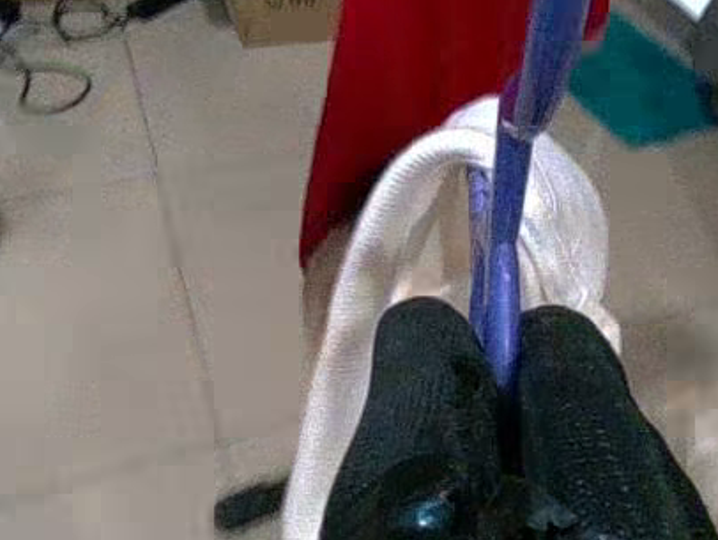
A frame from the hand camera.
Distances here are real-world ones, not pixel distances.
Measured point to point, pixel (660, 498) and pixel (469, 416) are 1.8cm apart.
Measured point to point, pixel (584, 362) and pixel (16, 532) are 97.6cm apart.
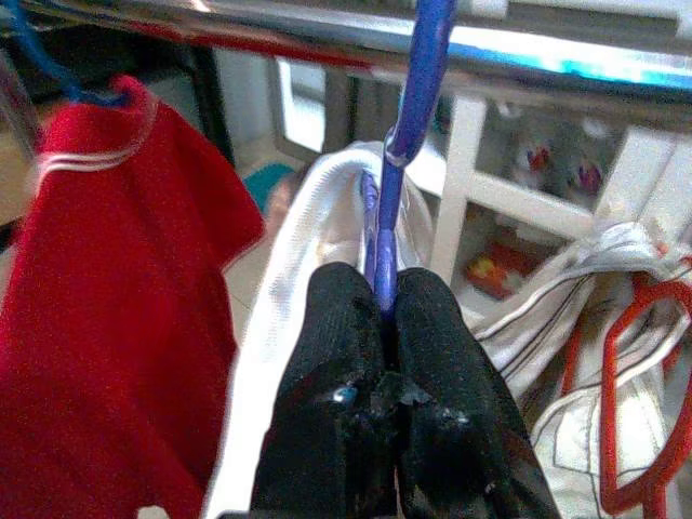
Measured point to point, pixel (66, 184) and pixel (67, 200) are 1.1cm apart.
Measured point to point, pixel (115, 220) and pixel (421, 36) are 32.1cm apart.
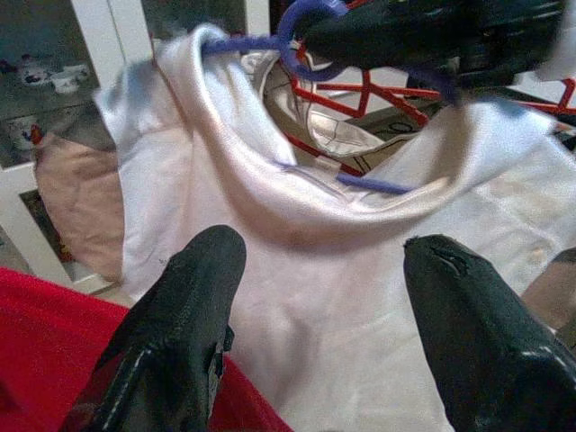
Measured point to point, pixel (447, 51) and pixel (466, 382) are 14.4cm apart.
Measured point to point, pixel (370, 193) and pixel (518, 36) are 9.9cm apart.
